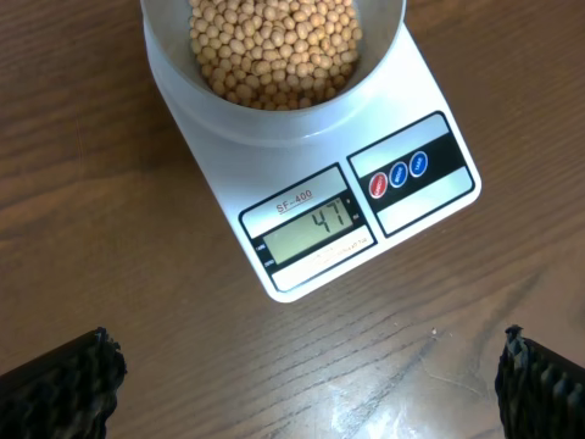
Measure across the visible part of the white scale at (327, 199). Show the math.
True size ≈ 15.0 cm
Edges: (216, 195), (434, 81)
Apparent size = sqrt((434 - 216)^2 + (195 - 81)^2) = 246 px
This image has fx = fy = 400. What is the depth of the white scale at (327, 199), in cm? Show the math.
Depth = focal length * true size / apparent size = 400 * 15.0 / 246 = 24.4 cm
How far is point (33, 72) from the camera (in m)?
0.24
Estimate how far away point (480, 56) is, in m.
0.27
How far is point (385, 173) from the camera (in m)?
0.24
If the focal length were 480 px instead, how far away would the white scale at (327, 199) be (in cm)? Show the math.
Depth = focal length * true size / apparent size = 480 * 15.0 / 246 = 29.3 cm
